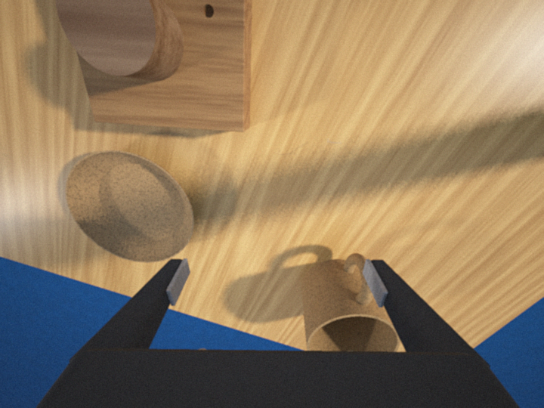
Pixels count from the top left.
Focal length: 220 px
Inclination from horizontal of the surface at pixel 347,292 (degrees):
89
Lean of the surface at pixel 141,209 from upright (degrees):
90
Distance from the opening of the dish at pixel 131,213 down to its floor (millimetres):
17
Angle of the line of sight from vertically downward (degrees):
25
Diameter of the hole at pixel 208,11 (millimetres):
6
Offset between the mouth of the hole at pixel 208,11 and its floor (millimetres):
4
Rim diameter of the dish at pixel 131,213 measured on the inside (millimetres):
104
